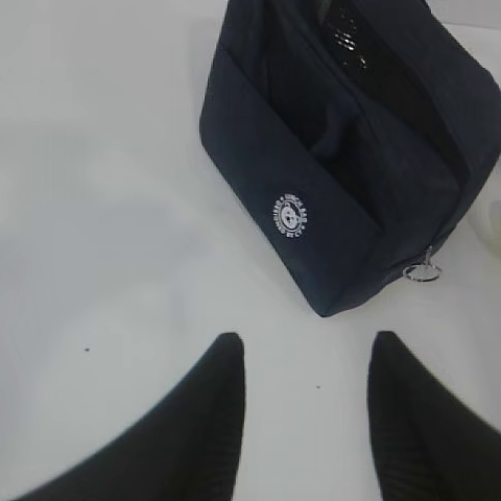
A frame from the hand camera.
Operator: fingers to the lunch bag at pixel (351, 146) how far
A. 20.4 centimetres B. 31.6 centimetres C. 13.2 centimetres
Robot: A
